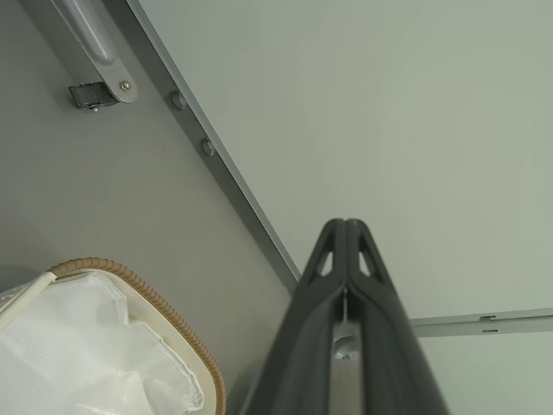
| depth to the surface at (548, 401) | 33 in |
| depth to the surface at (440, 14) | 18 in |
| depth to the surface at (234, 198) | 32 in |
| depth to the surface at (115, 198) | 23 in |
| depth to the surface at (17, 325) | 15 in |
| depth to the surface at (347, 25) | 20 in |
